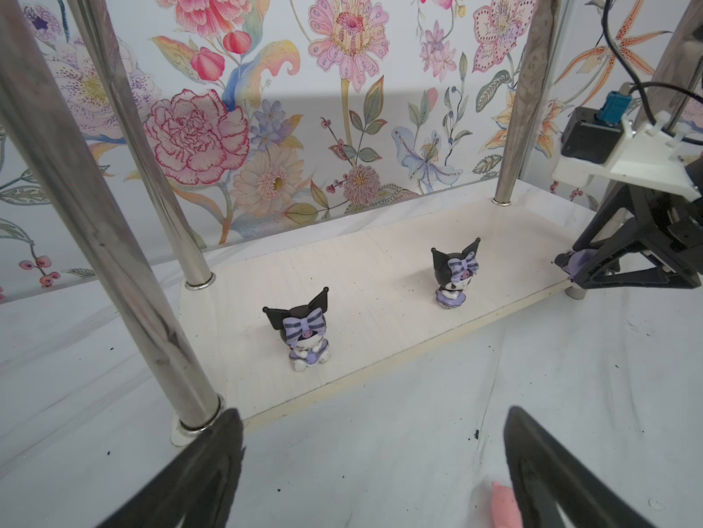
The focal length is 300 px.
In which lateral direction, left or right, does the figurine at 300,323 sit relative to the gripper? Left.
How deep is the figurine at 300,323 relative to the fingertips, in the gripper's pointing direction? Approximately 11.6 cm.
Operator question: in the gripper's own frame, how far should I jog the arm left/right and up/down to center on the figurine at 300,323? Left: 5.3 cm; down: 5.4 cm.
